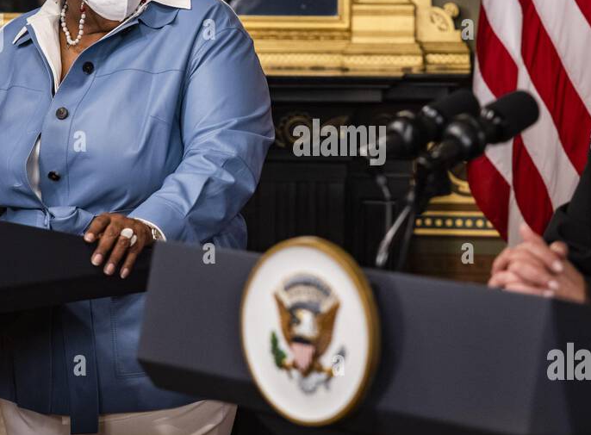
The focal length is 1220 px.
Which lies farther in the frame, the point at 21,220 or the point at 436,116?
the point at 21,220

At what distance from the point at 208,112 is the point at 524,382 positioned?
111cm

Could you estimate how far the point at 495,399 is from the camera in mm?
1143

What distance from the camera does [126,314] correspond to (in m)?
2.13

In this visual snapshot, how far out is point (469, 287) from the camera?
1.16m

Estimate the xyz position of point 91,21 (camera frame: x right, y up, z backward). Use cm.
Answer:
(-37, 36, -222)

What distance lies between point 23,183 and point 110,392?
392mm

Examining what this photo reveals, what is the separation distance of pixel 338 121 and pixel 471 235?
57 cm

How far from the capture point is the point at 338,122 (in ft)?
12.6

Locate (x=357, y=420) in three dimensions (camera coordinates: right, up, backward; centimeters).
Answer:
(6, -21, -126)

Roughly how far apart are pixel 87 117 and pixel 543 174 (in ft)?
5.57

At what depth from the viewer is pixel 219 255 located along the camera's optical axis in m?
1.39

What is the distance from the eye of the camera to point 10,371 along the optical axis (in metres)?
2.15

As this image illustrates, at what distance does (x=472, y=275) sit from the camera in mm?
3921

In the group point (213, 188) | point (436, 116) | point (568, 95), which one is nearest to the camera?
point (436, 116)

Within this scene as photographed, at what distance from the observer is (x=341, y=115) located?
3839 millimetres

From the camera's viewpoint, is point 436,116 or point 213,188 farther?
point 213,188

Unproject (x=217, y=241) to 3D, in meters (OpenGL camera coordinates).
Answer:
(-0.14, -0.04, -2.15)

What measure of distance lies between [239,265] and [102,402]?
0.84 metres

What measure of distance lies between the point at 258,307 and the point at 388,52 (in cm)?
268

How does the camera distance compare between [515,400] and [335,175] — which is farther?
[335,175]

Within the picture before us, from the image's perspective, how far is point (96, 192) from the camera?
2111mm

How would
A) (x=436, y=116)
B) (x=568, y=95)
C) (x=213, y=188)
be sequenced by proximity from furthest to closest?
(x=568, y=95), (x=213, y=188), (x=436, y=116)
